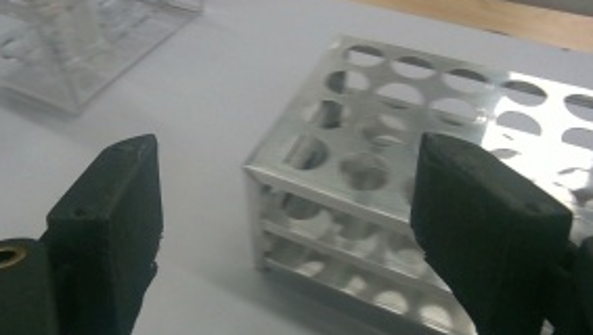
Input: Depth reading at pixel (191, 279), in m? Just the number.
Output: 0.215
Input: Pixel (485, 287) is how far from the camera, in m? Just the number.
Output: 0.082
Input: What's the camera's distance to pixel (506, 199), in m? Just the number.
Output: 0.079
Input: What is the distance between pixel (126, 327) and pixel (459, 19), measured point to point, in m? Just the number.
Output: 0.423
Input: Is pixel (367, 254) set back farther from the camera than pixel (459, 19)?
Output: no
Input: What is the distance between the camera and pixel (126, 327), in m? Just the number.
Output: 0.077
